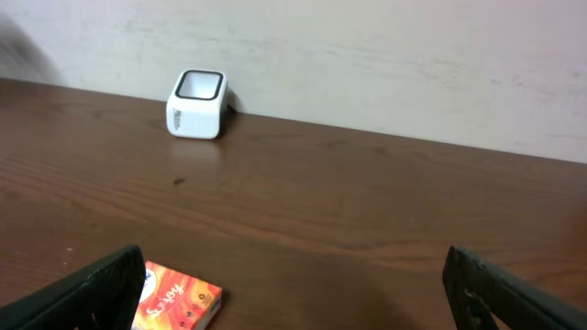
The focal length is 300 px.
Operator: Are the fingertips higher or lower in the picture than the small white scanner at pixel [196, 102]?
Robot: lower
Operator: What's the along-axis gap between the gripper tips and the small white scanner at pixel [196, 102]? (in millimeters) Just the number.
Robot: 408
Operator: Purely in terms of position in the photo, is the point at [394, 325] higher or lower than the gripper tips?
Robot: lower
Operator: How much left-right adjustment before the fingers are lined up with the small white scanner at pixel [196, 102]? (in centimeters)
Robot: 15.6 to the left
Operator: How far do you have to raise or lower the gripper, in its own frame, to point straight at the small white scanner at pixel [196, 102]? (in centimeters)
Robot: 3.8 down
